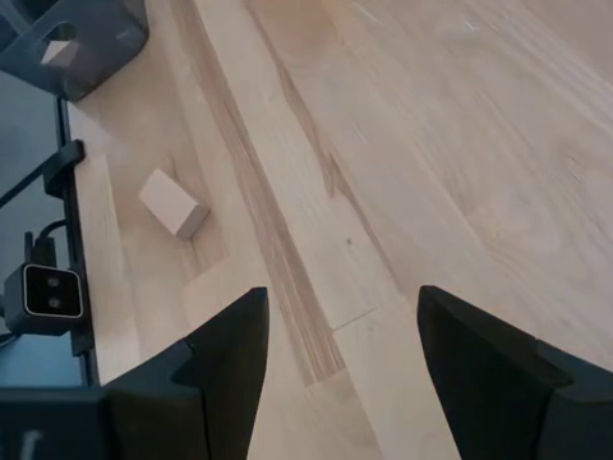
Farther one, the spot at pixel (0, 120) or the spot at pixel (325, 162)? Reply in plain English.
Comparing the spot at pixel (0, 120) with the spot at pixel (325, 162), the object at greater depth is the spot at pixel (0, 120).
If you measured straight from the spot at pixel (10, 145) to the spot at pixel (325, 162) with a ruler, what would you get? Reply in plain English.
Straight-line distance, the spot at pixel (10, 145) to the spot at pixel (325, 162): 235.7 centimetres.
What's the z-distance of the spot at pixel (313, 331) from the camera? Reply in plain English.
The range from the camera to the spot at pixel (313, 331) is 23.6 centimetres.
Would you say the spot at pixel (10, 145) sits under 100 centimetres away from the camera?
No
Depth to the spot at pixel (243, 139), please. Reply in plain English.
Seen from the camera, the spot at pixel (243, 139) lies at a depth of 30.7 centimetres.
closer one? the spot at pixel (32, 166) / the spot at pixel (575, 102)
Reply in plain English.
In the depth comparison of the spot at pixel (32, 166) and the spot at pixel (575, 102), the closer one is the spot at pixel (575, 102).
